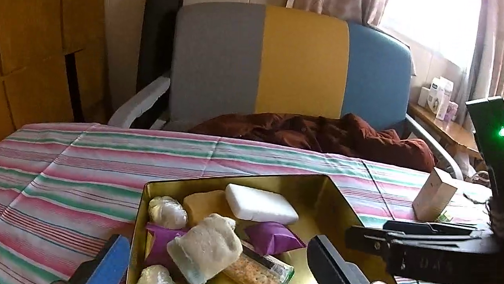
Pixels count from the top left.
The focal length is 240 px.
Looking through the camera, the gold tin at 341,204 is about 31.0 cm away.
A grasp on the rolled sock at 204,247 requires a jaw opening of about 6.9 cm.
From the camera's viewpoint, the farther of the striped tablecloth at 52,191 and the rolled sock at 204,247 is the striped tablecloth.
